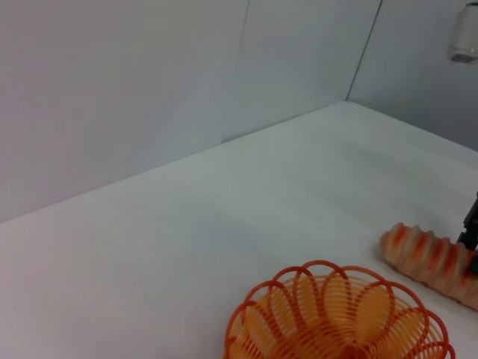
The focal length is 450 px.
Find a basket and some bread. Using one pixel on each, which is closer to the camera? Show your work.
Basket: pixel (342, 313), depth ≈ 35.9 cm
Bread: pixel (432, 261), depth ≈ 42.5 cm
Compare the depths: 35.9 < 42.5
Closer to the camera: basket
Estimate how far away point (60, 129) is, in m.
0.40
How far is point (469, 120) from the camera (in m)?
0.80
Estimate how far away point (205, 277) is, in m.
0.39
